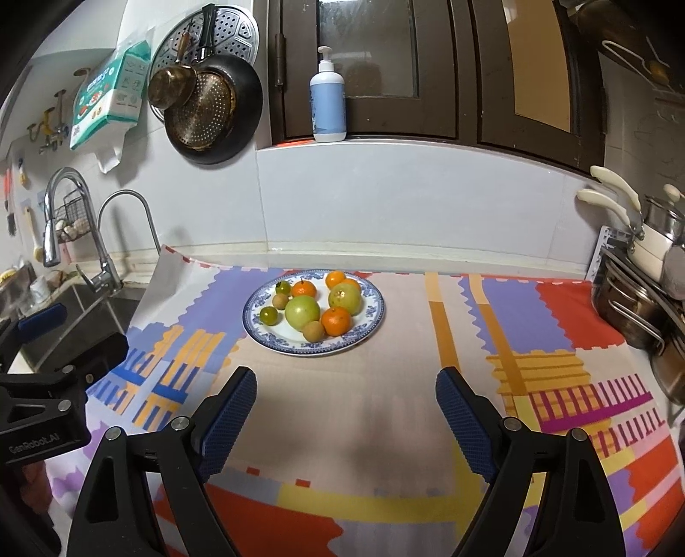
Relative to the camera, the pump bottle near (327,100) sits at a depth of thirty-six centimetres.
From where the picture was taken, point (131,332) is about thirty-nine centimetres away.
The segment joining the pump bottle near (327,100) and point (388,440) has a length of forty-nine centimetres.
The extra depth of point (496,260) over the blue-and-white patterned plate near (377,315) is seven centimetres.
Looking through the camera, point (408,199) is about forty-three centimetres away.
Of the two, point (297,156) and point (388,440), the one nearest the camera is point (388,440).
